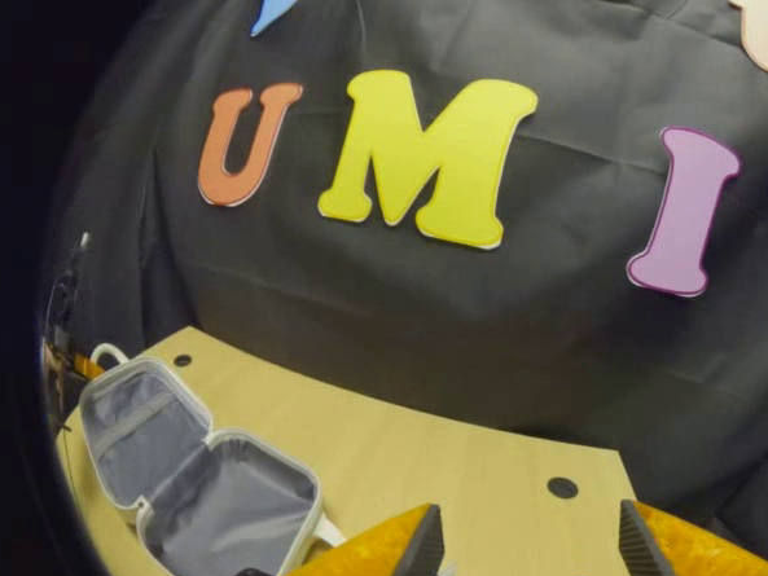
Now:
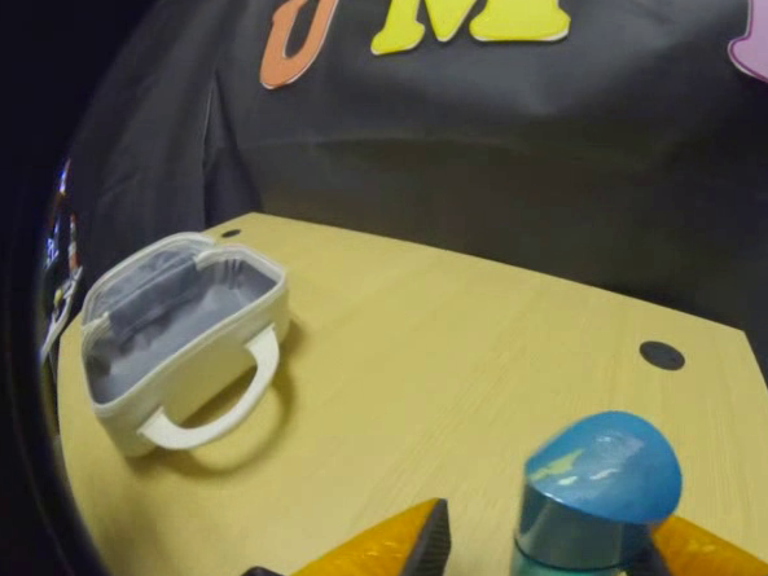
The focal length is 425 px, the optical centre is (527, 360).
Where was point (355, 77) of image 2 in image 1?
[300, 230]
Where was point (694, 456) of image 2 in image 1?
[595, 566]
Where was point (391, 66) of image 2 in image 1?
[337, 233]
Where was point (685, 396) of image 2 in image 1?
[581, 519]
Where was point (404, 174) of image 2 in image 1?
[348, 332]
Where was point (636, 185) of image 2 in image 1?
[542, 357]
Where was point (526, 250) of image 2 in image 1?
[450, 402]
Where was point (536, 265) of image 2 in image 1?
[458, 413]
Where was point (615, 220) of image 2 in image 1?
[523, 382]
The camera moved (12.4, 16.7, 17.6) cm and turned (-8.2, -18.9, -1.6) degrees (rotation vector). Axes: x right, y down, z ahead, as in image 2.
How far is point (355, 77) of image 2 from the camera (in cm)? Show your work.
Same point in image 1: (300, 230)
Lens distortion: too large to triangulate
Depth ≈ 52.6 cm
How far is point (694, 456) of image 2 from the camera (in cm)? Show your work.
Same point in image 1: (595, 566)
Lens distortion: too large to triangulate
Depth ≈ 34.5 cm
